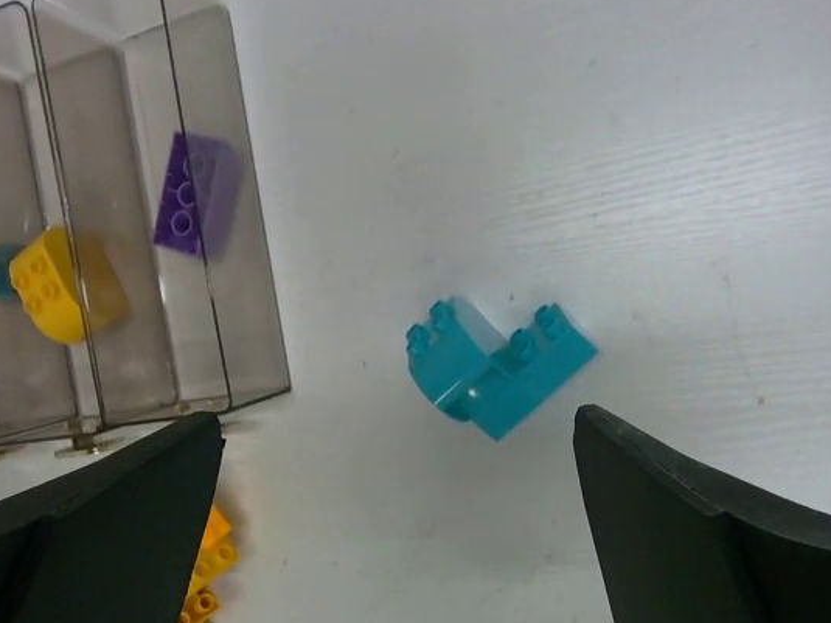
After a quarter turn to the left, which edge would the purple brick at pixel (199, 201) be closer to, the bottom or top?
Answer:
bottom
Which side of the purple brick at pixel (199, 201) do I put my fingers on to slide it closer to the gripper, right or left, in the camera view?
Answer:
left
